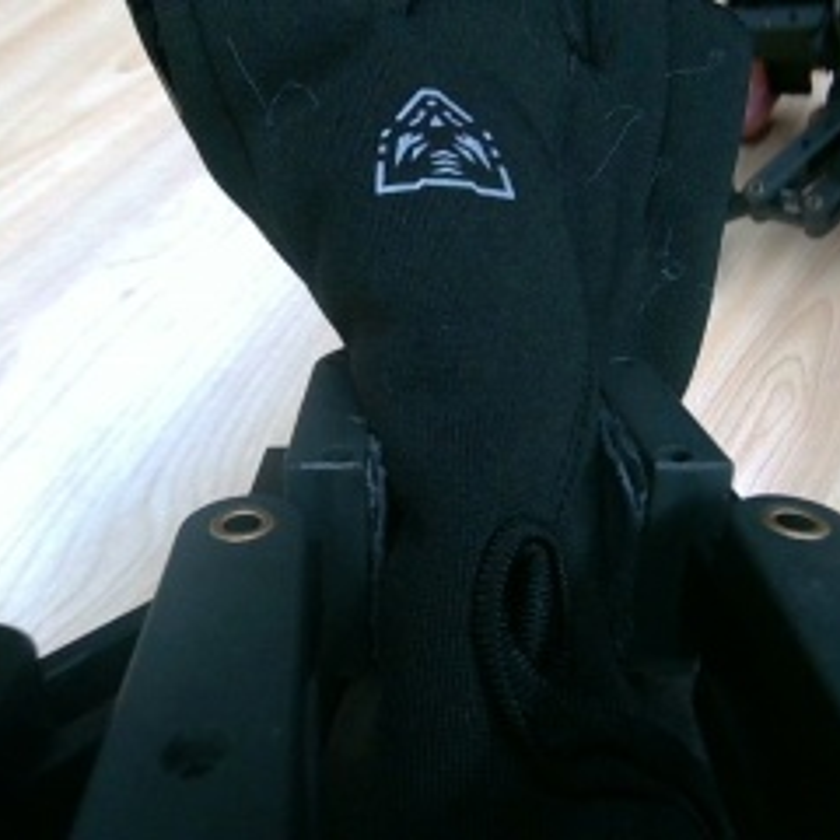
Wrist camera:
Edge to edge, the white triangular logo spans 1.5 centimetres.
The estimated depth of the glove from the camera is 8.9 centimetres.
